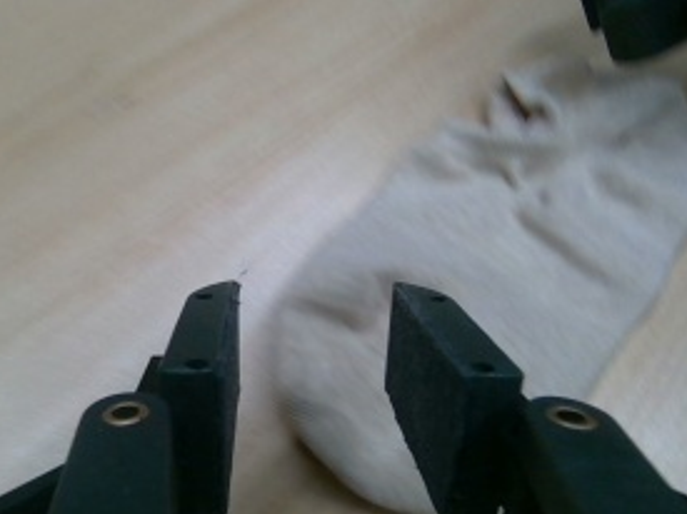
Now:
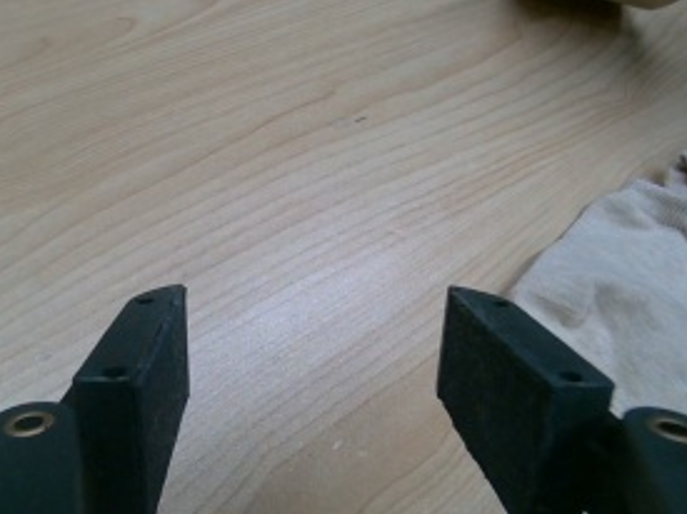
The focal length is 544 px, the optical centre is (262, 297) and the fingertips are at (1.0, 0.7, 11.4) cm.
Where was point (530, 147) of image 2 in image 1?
[330, 97]
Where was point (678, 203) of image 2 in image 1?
[492, 143]
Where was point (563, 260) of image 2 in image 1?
[353, 247]
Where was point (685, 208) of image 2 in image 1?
[501, 148]
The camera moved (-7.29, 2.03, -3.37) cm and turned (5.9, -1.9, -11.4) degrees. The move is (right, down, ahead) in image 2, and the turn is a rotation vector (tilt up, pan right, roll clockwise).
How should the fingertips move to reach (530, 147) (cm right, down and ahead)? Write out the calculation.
In image 1: (330, 97)
Lens distortion: small
With the camera's turn undone = (330, 97) rotated by (-5.9, 1.9, 11.4) degrees = (378, 176)
Parallax in x = 378 - 530 = -152 px
Pixels from centre = 378 - 262 = 116 px
Depth = (focal length · move right - pixels from centre · move ahead) / parallax = (544 · (-7.29) - 116 · (-3.37)) / (-152) = (-3965.76 - (-390.92)) / (-152) = -3574.84 / (-152) = 23.5 cm
Right of the camera = (x - centre x) · depth / focal length = (530 - 262) · 23.5 / 544 = 11.6 cm
Down from the camera = (y - centre y) · depth / focal length = (147 - 297) · 23.5 / 544 = -6.5 cm
From the fingertips = (right, down, depth) - fingertips = (11.6, -6.5, 23.5) - (1.0, 0.7, 11.4) = (10.6, -7.2, 12.1) cm
Between the fingers? no
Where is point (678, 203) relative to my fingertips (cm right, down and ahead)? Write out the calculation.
In image 1: (492, 143)
Lens distortion: small
With the camera's turn undone = (492, 143) rotated by (-5.9, 1.9, 11.4) degrees = (529, 249)
Parallax in x = 529 - 678 = -149 px
Pixels from centre = 529 - 262 = 267 px
Depth = (focal length · move right - pixels from centre · move ahead) / parallax = (544 · (-7.29) - 267 · (-3.37)) / (-149) = (-3965.76 - (-899.79)) / (-149) = -3065.97 / (-149) = 20.6 cm
Right of the camera ≈ 15.9 cm
Down from the camera ≈ -3.6 cm
From the fingertips = (right, down, depth) - fingertips = (15.9, -3.6, 20.6) - (1.0, 0.7, 11.4) = (14.9, -4.3, 9.2) cm
Between the fingers? no
